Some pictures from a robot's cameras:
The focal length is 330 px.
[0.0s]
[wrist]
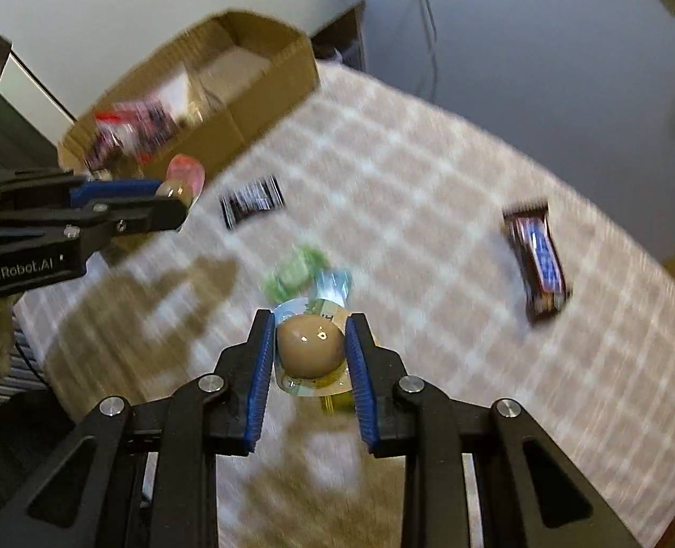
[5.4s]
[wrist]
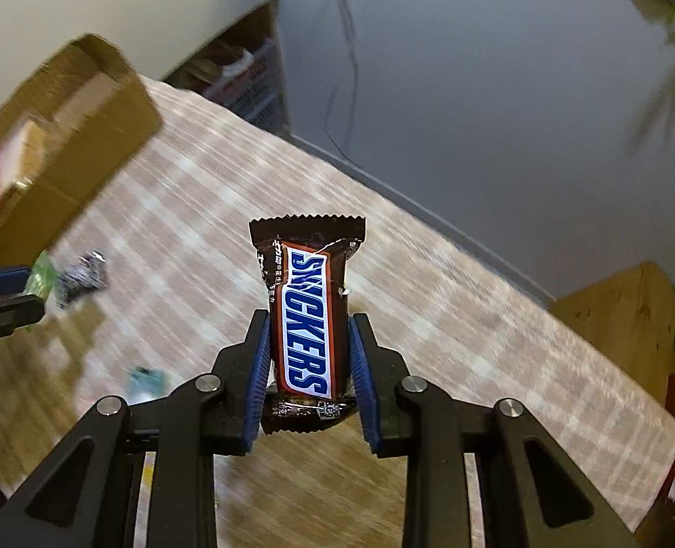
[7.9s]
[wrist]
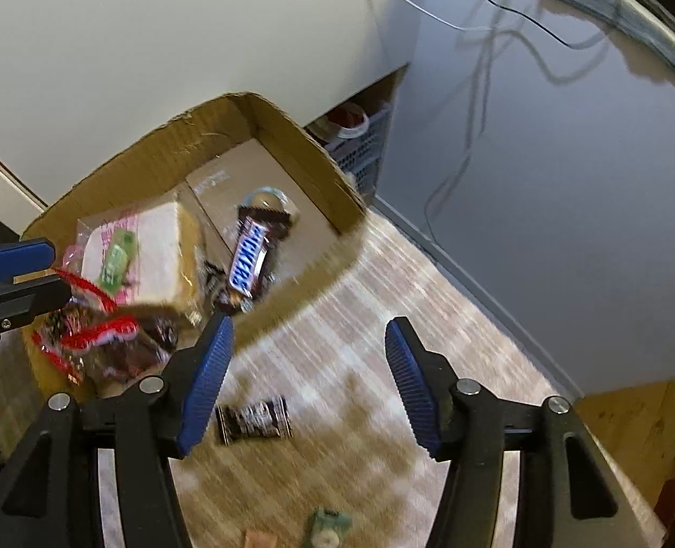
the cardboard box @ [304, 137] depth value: 210 mm.
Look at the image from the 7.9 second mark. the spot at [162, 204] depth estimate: 205 mm.
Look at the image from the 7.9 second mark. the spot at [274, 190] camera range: 260 mm.
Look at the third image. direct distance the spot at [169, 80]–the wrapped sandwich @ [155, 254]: 186 mm.
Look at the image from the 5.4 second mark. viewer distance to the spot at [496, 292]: 194 mm.
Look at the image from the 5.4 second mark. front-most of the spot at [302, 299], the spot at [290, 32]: The spot at [302, 299].
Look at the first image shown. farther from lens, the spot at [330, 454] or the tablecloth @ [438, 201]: The tablecloth @ [438, 201].
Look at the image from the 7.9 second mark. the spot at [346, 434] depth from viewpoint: 205 mm.
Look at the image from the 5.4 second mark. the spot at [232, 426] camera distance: 68 mm.
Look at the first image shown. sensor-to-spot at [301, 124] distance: 274 mm.
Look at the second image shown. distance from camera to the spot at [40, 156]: 172 mm.
